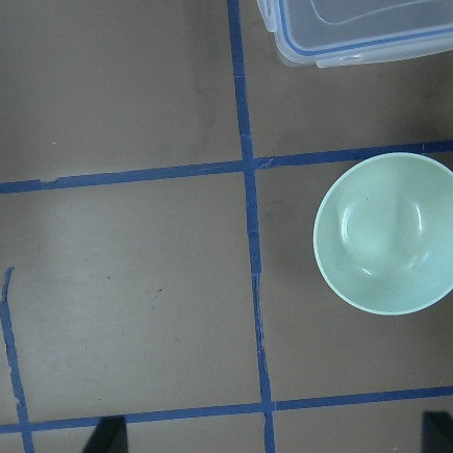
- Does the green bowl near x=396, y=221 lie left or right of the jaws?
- Right, I think.
